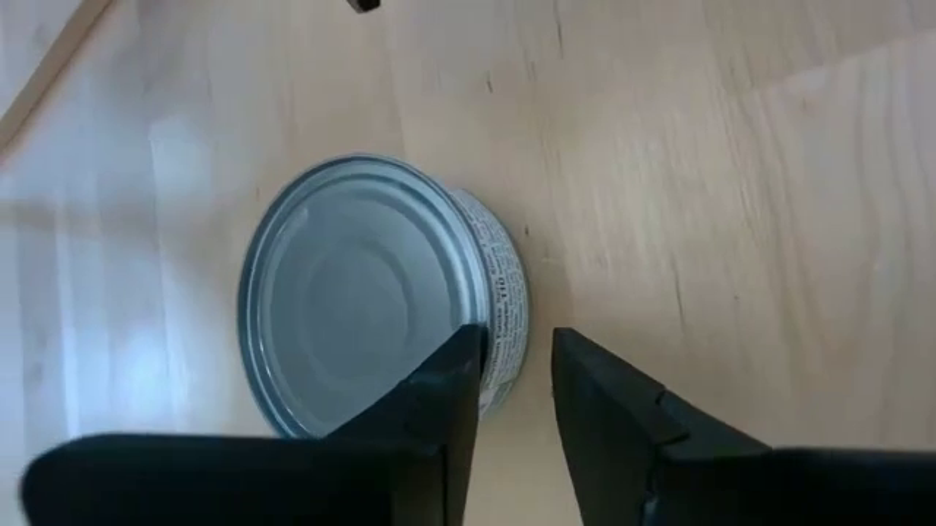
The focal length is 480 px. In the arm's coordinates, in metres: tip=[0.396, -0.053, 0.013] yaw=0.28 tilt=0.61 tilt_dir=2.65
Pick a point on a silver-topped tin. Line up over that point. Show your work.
Silver-topped tin: at (372, 292)
Going straight down, the gripper lands at: (517, 349)
Error right in the image ≈ -0.037 m
Error up in the image ≈ 0.014 m
Image right, in the arm's axes = (cos(yaw), sin(yaw)) = (cos(0.28), sin(0.28)) = (0.961, 0.276)
Image up, in the arm's axes = (-sin(yaw), cos(yaw)) = (-0.276, 0.961)
Move = error right × image right + error up × image up = -0.037 × (0.961, 0.276) + 0.014 × (-0.276, 0.961) = (-0.039, 0.003) m
New position = tip + move = (0.396, -0.053) + (-0.039, 0.003) = (0.357, -0.050) m
Length of the move = √((-0.039)² + 0.003²) = 0.039 m
Lined up already (within 0.02 m)? 0.039 ≥ 0.02, so no
